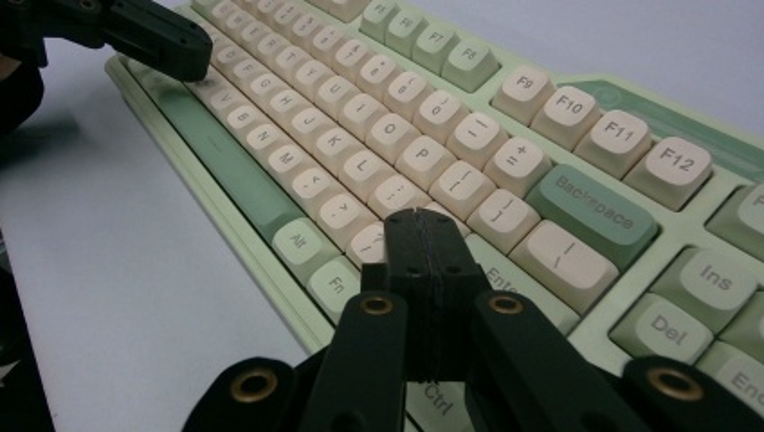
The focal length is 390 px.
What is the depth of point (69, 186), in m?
0.224
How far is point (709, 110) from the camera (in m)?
0.170
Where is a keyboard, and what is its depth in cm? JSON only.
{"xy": [361, 114], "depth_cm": 16.5}
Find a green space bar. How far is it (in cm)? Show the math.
Pixel: (262, 200)
Endpoints: (210, 171), (238, 146)
Apparent span = sqrt((238 - 210)**2 + (171 - 146)**2) = 38 px
Physical span ~ 1.6 cm
Distance = focal length * physical span / apparent span = 390 * 1.6 / 38 = 16.4 cm
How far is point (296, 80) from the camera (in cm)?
18.7
